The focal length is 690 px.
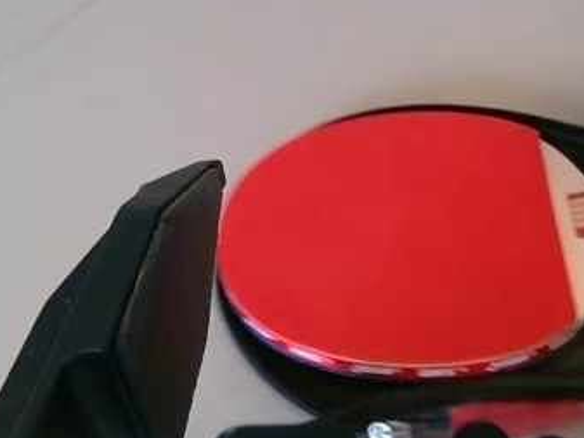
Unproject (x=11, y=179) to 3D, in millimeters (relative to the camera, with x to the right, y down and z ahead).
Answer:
(-141, -21, 364)

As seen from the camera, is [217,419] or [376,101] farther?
[376,101]

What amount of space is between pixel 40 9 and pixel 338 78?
224 millimetres

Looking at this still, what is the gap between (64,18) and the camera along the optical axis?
0.46m

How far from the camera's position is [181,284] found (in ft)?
0.34

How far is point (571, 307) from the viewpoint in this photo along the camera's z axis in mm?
260

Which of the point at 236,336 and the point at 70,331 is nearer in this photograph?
the point at 70,331

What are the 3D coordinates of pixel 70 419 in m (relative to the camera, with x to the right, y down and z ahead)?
(-0.024, 0.022, 0.081)

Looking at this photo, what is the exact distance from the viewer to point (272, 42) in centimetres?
41.9

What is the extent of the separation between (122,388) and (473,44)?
357mm

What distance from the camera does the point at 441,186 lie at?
307mm

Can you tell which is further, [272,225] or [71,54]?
[71,54]

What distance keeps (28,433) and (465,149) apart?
0.27m

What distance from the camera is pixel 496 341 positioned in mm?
254

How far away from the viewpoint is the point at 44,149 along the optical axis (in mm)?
376

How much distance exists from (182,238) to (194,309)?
0.01 m

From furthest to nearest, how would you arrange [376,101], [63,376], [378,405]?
1. [376,101]
2. [378,405]
3. [63,376]

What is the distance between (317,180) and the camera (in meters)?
0.32

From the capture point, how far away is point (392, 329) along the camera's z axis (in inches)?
10.42

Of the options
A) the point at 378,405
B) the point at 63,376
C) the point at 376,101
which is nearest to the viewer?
the point at 63,376

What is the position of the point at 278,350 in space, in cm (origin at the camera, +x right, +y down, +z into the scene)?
(-0.5, 5.0, 27.3)

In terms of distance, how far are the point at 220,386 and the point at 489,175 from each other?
0.15 metres
